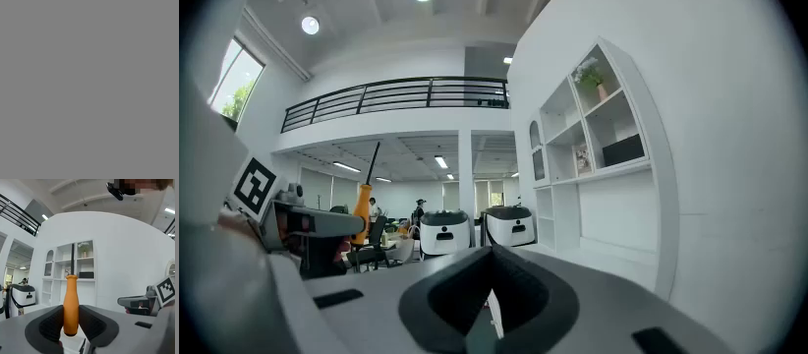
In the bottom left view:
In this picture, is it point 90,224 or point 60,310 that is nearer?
point 60,310

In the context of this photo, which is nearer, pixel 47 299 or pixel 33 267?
pixel 47 299

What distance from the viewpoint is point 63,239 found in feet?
4.781

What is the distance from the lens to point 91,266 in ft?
3.759

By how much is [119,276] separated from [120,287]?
6.69 inches

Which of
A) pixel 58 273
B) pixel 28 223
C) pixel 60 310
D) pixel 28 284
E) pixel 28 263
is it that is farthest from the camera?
pixel 28 263

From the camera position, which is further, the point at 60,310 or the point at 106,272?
the point at 106,272

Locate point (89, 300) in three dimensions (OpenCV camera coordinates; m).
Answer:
(0.055, 0.544, 1.010)

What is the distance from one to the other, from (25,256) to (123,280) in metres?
4.025

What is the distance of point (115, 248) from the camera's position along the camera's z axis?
3.744ft

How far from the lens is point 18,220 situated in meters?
1.208

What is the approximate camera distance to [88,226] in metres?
1.393

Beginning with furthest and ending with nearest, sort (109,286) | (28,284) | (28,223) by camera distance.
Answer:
1. (28,223)
2. (28,284)
3. (109,286)

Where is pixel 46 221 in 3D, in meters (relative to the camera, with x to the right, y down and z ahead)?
(-1.464, -1.807, 2.005)

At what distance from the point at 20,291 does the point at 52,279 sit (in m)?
0.743

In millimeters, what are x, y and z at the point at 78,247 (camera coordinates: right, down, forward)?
(-132, -311, 1048)

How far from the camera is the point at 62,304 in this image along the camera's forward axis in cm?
104.9

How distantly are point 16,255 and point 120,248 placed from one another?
4104 mm

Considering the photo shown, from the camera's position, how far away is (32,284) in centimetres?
134.4

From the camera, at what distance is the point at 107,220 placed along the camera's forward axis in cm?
133.6

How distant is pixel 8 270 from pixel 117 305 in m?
7.314

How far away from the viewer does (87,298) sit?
1026 mm

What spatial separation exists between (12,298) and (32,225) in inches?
104.88
